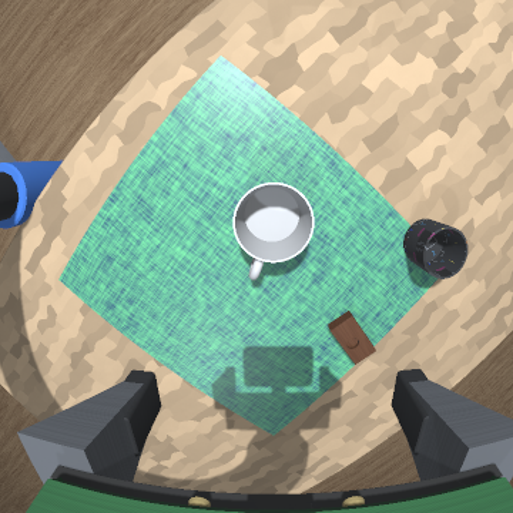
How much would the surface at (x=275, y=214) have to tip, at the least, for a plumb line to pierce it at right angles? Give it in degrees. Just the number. 0
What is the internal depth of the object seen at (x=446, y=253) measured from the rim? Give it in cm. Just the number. 5.6
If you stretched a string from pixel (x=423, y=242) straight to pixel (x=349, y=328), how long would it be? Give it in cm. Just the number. 14.0
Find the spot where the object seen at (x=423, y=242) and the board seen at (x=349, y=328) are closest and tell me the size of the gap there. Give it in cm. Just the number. 10.0
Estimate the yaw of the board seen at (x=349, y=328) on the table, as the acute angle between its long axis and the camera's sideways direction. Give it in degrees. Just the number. 54
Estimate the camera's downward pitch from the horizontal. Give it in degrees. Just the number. 75
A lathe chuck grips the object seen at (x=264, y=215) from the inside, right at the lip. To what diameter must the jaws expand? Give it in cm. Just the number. 7.5
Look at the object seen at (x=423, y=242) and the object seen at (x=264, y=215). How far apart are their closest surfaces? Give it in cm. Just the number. 12.7
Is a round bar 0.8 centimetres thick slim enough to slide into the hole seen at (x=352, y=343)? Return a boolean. True
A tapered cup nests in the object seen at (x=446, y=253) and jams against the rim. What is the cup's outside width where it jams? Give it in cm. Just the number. 5.6
